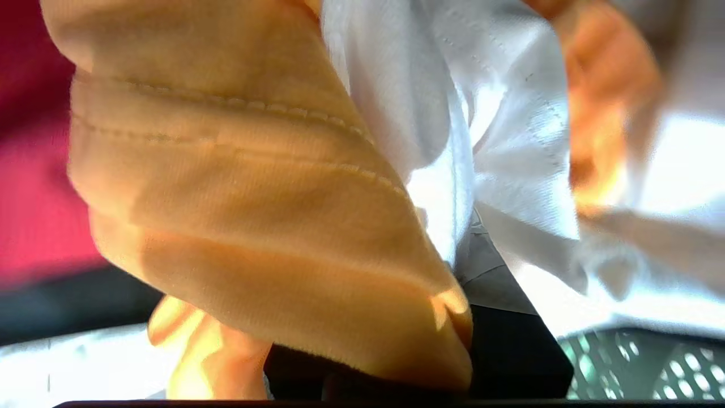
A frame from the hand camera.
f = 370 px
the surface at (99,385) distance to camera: 54cm
